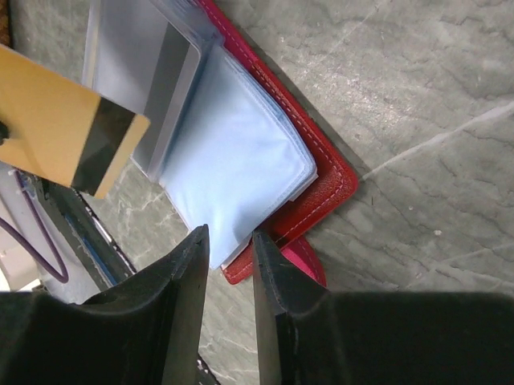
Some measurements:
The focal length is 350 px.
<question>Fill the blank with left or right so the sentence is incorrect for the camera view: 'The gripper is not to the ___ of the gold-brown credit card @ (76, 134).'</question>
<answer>Right.</answer>
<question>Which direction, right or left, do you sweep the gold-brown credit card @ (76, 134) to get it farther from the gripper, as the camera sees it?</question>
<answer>Left.</answer>
